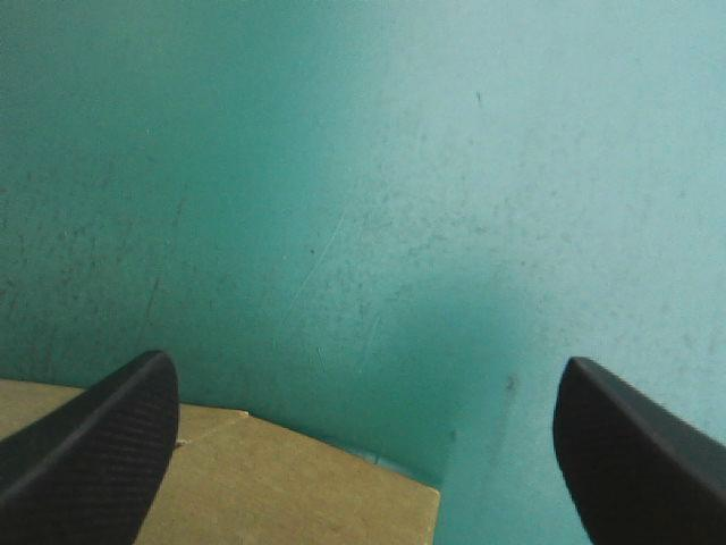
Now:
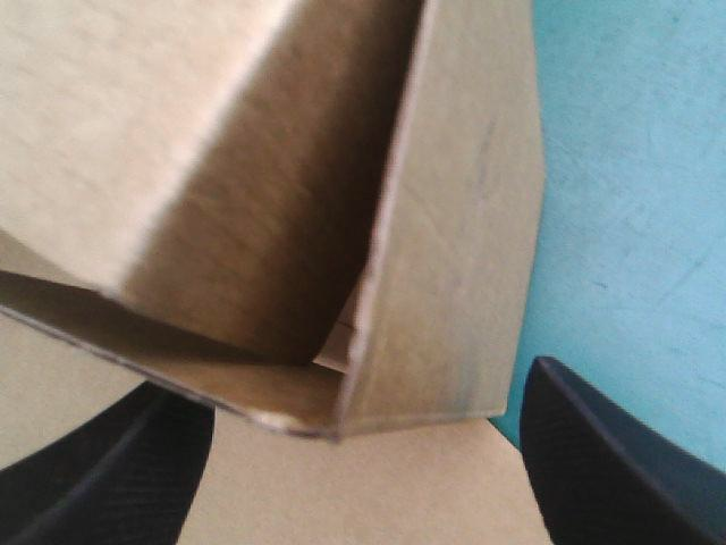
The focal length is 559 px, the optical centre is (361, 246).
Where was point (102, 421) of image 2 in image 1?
on the gripper
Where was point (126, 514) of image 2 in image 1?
on the gripper
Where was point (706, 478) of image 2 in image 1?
on the gripper
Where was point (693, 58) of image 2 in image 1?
[328, 281]
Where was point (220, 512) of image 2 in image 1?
out of view
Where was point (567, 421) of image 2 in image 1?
on the gripper
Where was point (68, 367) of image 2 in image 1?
out of view
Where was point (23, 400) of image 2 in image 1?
out of view
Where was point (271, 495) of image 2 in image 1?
out of view
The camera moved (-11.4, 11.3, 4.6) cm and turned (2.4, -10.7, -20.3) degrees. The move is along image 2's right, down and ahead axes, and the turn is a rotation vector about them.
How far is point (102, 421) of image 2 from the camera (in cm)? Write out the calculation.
In image 1: it moves with the camera, so can't triangulate
Depth ≈ 8.9 cm
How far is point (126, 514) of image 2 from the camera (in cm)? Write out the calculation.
In image 1: it moves with the camera, so can't triangulate
Depth ≈ 8.2 cm
